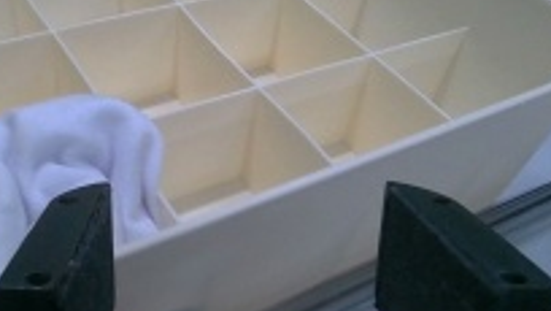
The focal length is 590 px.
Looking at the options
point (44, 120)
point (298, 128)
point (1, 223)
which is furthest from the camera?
point (298, 128)

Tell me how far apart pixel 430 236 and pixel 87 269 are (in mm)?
49

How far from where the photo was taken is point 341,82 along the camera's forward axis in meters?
0.251

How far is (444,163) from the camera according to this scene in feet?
0.650

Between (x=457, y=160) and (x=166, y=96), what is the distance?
0.140 m

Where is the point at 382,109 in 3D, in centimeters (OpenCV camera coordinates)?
(4.3, -1.9, 25.7)

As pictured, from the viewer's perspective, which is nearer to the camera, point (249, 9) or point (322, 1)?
point (249, 9)

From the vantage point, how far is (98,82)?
25.4cm

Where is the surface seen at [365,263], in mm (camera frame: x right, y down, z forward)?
(34, 41, 228)

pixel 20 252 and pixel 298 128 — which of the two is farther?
pixel 298 128

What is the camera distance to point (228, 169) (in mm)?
243

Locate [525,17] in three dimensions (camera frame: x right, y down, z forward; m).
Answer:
(0.100, -0.055, 0.259)

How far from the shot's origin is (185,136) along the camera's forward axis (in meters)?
0.214

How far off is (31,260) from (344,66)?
0.615 feet

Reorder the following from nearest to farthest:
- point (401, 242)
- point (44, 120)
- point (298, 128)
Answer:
point (401, 242), point (44, 120), point (298, 128)

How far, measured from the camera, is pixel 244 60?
0.989 ft

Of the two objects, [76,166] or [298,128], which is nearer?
[76,166]

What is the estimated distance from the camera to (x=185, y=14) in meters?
0.251

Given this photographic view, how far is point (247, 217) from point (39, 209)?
2.40 inches

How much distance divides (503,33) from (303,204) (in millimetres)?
154

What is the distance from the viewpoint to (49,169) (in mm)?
164

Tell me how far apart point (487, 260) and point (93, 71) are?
207 mm

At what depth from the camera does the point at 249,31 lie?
29.1 cm
